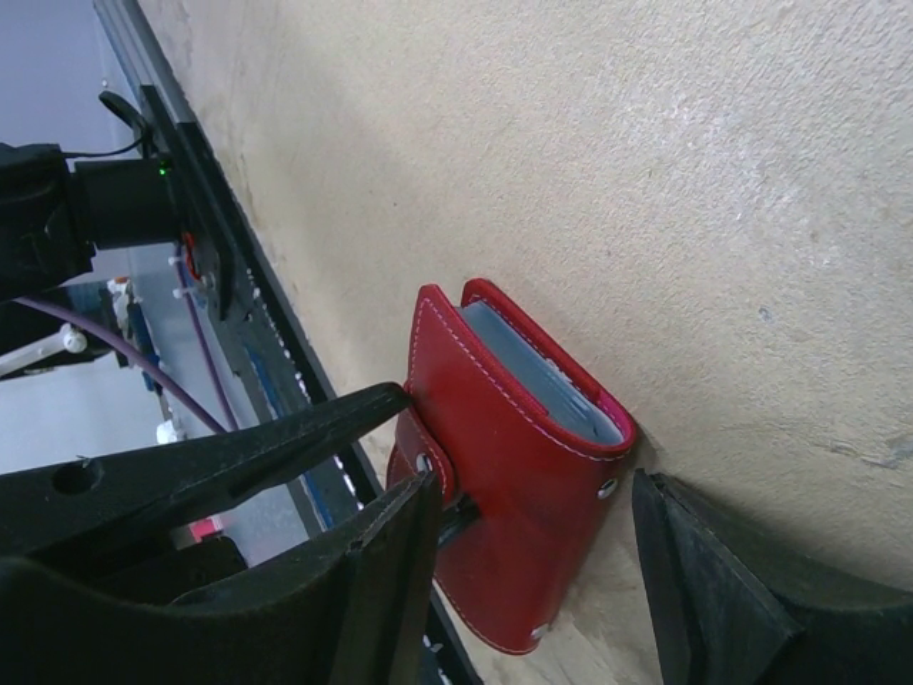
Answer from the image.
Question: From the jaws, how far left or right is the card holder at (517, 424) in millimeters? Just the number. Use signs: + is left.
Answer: 6

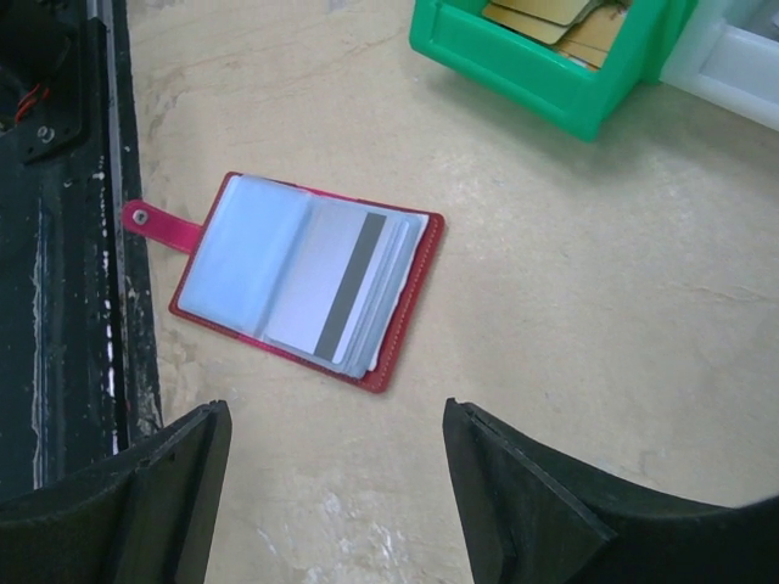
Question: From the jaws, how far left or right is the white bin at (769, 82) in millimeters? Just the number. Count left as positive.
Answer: -178

